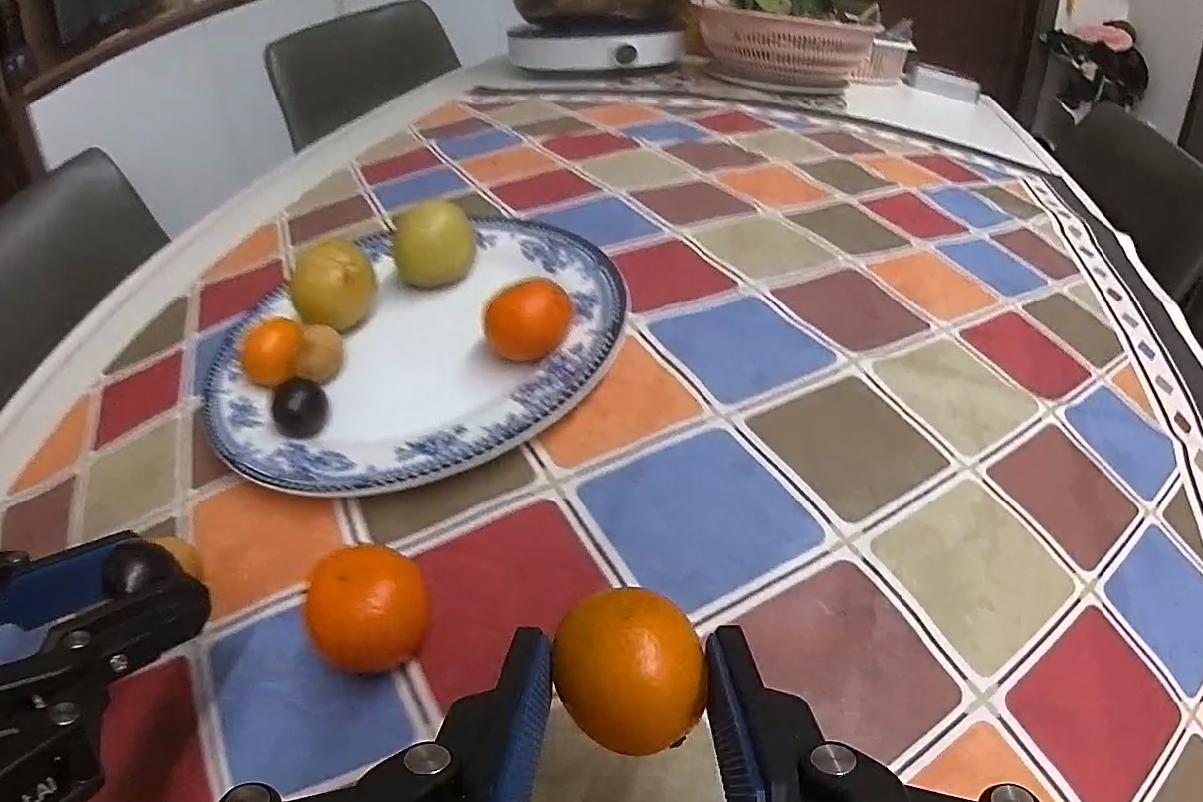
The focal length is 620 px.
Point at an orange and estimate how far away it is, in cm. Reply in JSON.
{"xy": [627, 655], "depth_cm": 10.1}
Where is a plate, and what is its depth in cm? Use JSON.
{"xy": [422, 399], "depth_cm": 25.3}
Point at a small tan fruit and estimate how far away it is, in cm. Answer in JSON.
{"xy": [322, 344], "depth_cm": 25.0}
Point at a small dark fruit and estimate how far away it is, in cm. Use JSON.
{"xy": [300, 408], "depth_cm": 22.7}
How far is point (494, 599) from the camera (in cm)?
19.4
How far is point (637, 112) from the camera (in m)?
0.542
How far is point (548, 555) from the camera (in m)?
0.205
